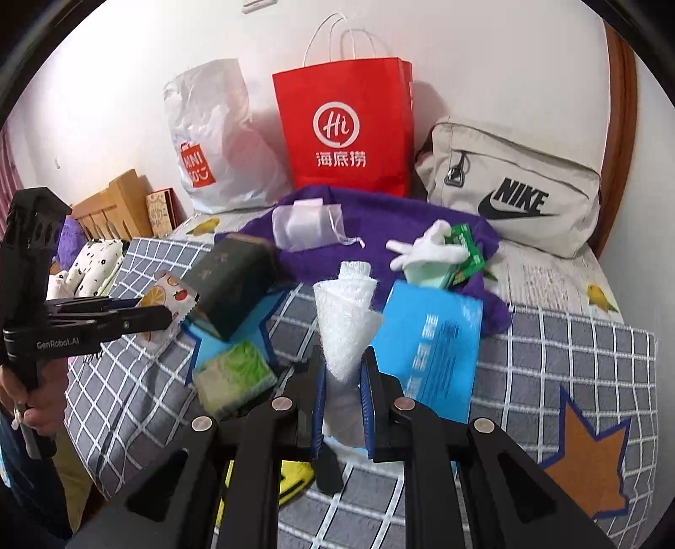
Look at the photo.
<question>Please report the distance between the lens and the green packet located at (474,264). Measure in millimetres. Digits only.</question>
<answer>279</answer>
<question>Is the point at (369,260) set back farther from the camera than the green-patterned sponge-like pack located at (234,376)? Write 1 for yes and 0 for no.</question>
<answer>1</answer>
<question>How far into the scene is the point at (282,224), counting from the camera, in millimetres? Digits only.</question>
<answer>377</answer>
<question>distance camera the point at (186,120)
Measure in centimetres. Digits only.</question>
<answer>34.7</answer>
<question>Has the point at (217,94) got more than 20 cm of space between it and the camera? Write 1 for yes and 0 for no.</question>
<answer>1</answer>
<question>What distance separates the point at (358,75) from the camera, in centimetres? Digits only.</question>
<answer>30.7</answer>
